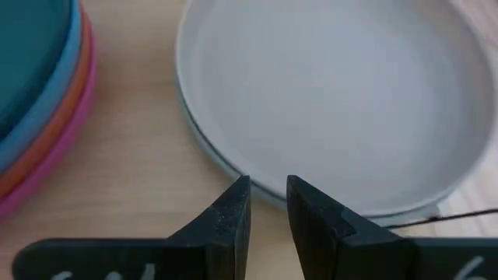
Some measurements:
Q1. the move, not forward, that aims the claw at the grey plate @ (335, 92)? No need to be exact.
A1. right 0.05 metres, up 0.03 metres

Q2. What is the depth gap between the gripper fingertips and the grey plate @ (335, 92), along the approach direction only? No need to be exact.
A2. 0.08 metres

